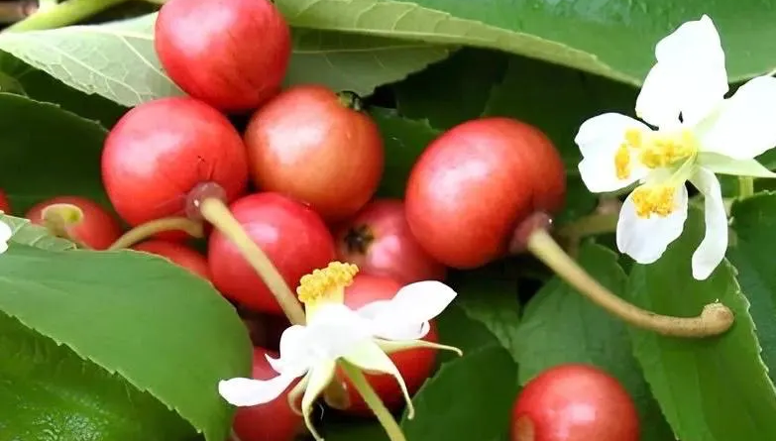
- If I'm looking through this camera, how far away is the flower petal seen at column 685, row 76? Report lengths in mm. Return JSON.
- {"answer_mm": 126}
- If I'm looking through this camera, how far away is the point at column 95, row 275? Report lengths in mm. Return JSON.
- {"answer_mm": 129}
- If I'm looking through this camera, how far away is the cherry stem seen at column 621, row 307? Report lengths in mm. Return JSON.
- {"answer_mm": 134}
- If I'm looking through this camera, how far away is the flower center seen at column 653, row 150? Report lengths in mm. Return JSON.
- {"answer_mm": 126}
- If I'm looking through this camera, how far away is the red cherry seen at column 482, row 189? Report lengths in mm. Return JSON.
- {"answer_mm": 138}
